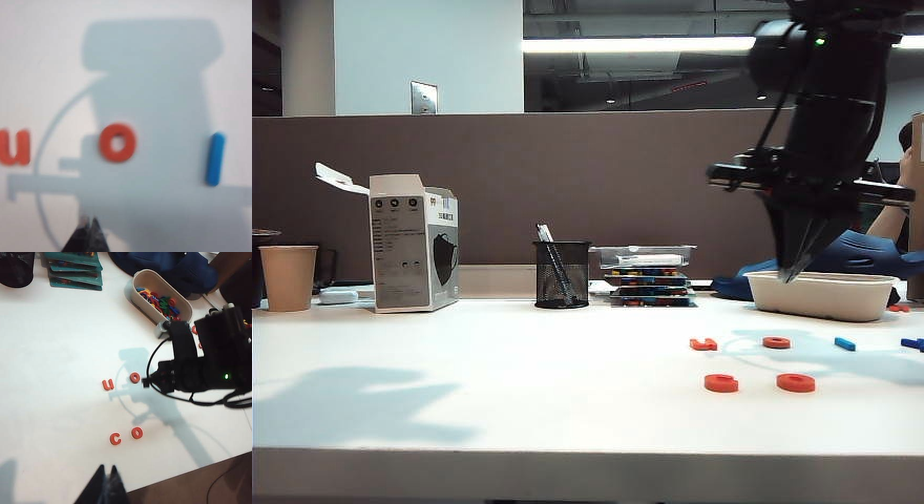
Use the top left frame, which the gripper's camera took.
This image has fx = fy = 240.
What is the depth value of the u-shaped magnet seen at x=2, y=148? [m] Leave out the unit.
0.166

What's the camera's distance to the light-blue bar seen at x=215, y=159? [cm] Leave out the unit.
15.2

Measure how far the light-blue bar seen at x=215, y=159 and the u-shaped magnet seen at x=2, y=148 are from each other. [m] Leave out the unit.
0.139

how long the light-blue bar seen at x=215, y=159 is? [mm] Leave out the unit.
34

